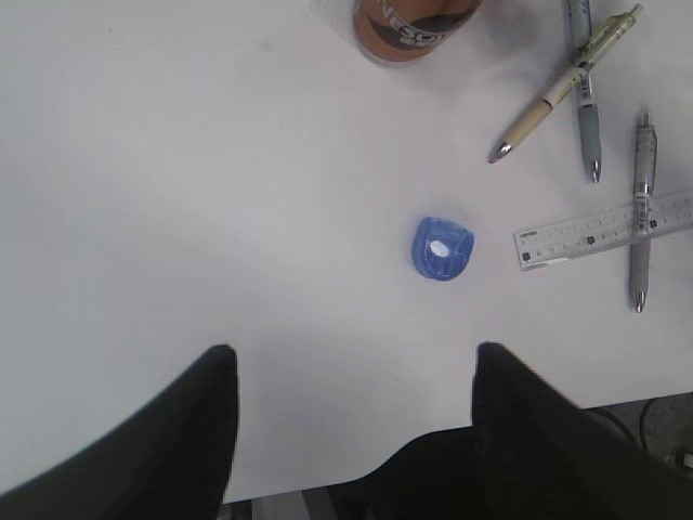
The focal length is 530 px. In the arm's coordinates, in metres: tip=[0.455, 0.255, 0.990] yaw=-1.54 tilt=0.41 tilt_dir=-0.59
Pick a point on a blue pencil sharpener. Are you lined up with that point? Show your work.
Blue pencil sharpener: at (443, 248)
Where the gripper would land: (264, 278)
Error right in the image ≈ 0.115 m
Error up in the image ≈ 0.019 m
Image right, in the arm's axes = (cos(yaw), sin(yaw)) = (cos(-1.54), sin(-1.54)) = (0.031, -1.000)
Image up, in the arm's axes = (-sin(yaw), cos(yaw)) = (1.000, 0.031)
Move = error right × image right + error up × image up = 0.115 × (0.031, -1.000) + 0.019 × (1.000, 0.031) = (0.023, -0.114) m
New position = tip + move = (0.455, 0.255) + (0.023, -0.114) = (0.478, 0.141) m
Length of the move = √(0.023² + (-0.114)²) = 0.116 m
Lined up (within 0.02 m)? 0.116 ≥ 0.02, so no
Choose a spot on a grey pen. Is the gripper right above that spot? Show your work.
Grey pen: at (640, 217)
Where the gripper would land: (264, 278)
Error right in the image ≈ 0.275 m
Error up in the image ≈ 0.041 m
Image right, in the arm's axes = (cos(yaw), sin(yaw)) = (cos(-1.54), sin(-1.54)) = (0.031, -1.000)
Image up, in the arm's axes = (-sin(yaw), cos(yaw)) = (1.000, 0.031)
Move = error right × image right + error up × image up = 0.275 × (0.031, -1.000) + 0.041 × (1.000, 0.031) = (0.050, -0.274) m
New position = tip + move = (0.455, 0.255) + (0.050, -0.274) = (0.505, -0.019) m
Length of the move = √(0.050² + (-0.274)²) = 0.279 m
Lined up (within 0.02 m)? 0.279 ≥ 0.02, so no
